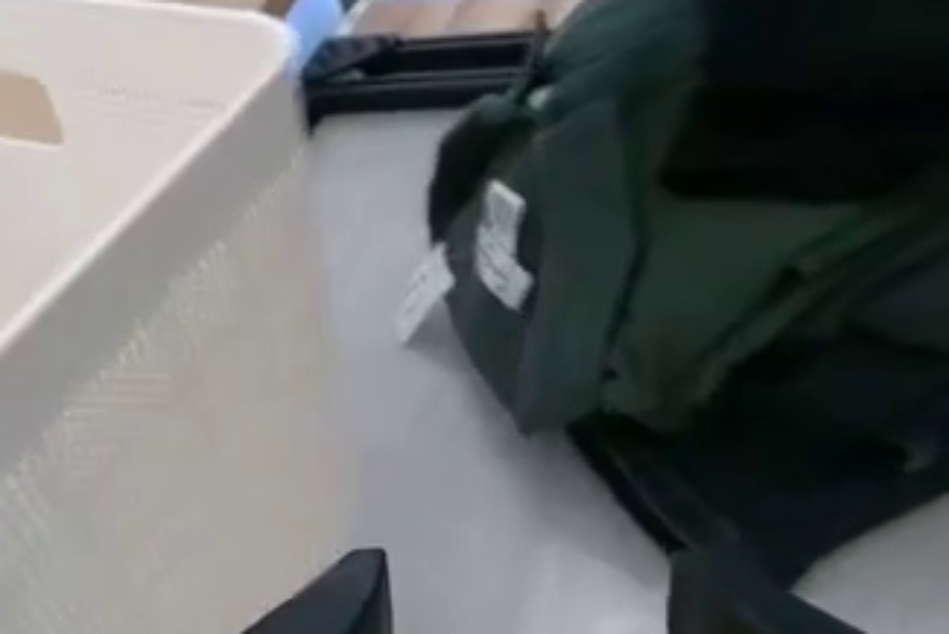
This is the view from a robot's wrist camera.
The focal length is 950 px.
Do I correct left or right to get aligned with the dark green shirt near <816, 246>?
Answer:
right
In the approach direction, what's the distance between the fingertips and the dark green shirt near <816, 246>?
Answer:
~22.3 centimeters
